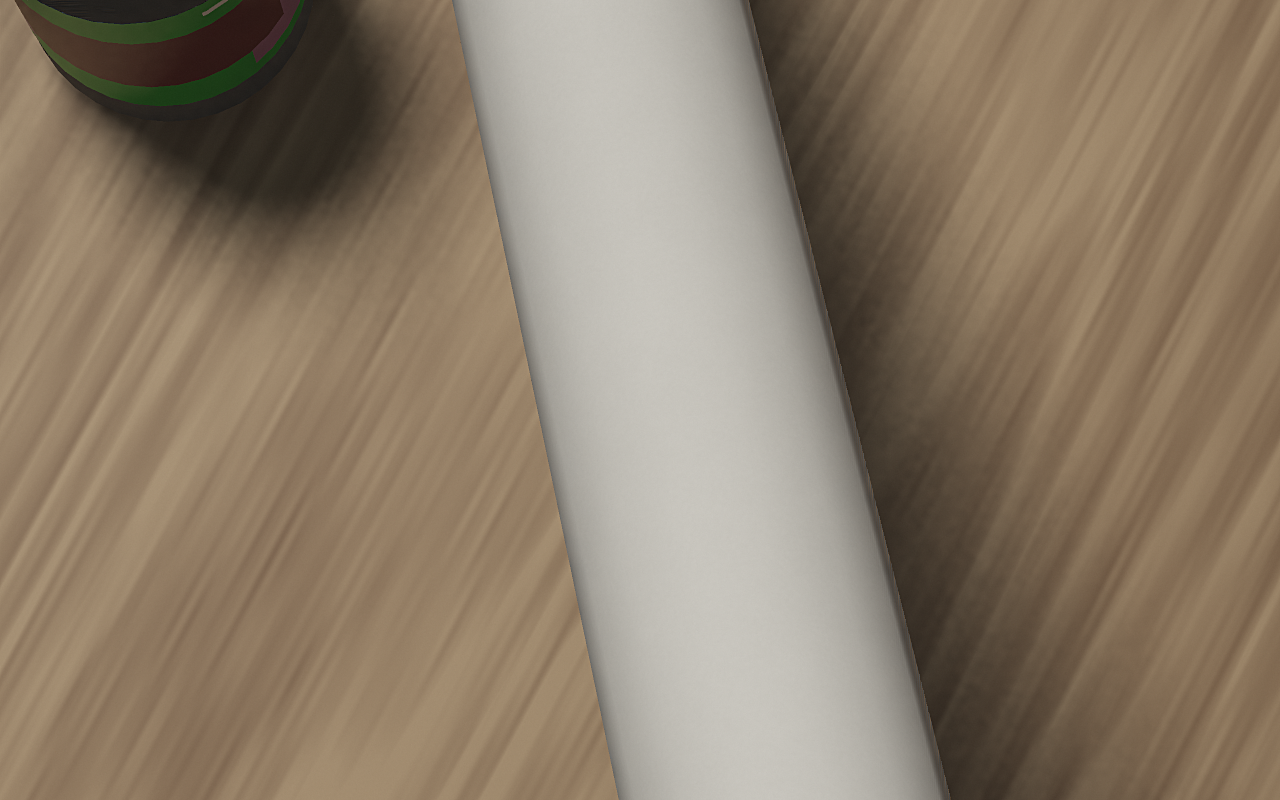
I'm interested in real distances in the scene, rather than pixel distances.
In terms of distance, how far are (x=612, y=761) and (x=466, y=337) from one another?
21.7 cm

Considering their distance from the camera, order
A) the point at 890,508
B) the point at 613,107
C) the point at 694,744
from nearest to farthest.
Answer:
the point at 694,744 < the point at 613,107 < the point at 890,508

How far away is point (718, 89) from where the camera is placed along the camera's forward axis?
2.086 ft

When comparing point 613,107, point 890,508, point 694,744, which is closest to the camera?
point 694,744

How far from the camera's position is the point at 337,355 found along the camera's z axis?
806 mm

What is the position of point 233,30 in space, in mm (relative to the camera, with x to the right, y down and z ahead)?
(-68, -62, 758)

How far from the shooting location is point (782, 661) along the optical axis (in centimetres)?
58.3

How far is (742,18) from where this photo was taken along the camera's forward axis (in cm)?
65.1

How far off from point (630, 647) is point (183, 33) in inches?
7.46

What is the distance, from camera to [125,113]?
809 millimetres

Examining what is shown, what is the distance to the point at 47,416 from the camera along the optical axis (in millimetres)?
804

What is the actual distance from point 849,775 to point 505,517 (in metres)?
0.235

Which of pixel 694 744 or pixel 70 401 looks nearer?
pixel 694 744

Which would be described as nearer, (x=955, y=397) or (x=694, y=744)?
(x=694, y=744)

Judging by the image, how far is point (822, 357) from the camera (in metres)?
0.619

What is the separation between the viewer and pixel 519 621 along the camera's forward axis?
800mm

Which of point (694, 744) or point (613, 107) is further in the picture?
point (613, 107)

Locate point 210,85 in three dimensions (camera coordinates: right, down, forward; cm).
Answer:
(-7.5, -5.5, 78.7)

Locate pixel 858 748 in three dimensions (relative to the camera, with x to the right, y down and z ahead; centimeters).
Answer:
(2.8, 4.4, 57.8)

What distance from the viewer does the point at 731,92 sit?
0.638 meters

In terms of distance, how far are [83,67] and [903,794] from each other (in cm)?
26.0

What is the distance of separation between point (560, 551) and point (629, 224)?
18.9cm
